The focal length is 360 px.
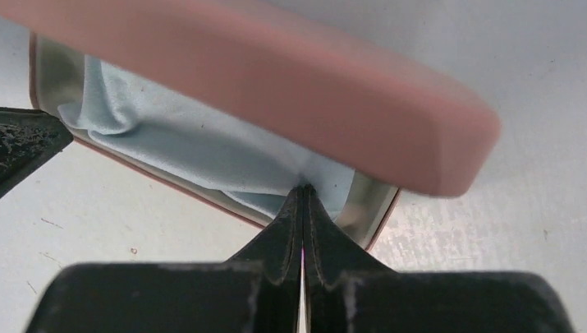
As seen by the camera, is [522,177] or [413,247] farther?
[413,247]

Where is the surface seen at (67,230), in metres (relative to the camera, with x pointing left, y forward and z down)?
(0.133, 0.214, 0.038)

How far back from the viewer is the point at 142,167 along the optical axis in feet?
0.555

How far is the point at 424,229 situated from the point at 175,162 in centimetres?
10.8

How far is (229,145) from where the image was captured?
15.2 cm

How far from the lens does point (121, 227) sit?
0.653ft

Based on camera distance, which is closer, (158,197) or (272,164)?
(272,164)

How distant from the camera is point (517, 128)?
120mm

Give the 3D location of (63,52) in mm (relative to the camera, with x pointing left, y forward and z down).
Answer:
(101, 157, -50)

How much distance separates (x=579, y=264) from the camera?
0.130 m

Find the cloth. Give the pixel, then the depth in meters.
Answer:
(186, 137), 0.156 meters

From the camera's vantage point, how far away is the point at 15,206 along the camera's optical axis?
22.0 cm

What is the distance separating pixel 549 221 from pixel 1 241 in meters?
0.309

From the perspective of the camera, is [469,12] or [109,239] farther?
[109,239]

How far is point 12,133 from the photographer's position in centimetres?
13.1

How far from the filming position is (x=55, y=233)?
0.218 m

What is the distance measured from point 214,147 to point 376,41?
0.258 ft

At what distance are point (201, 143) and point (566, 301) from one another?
0.534ft

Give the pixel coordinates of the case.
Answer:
(242, 50)
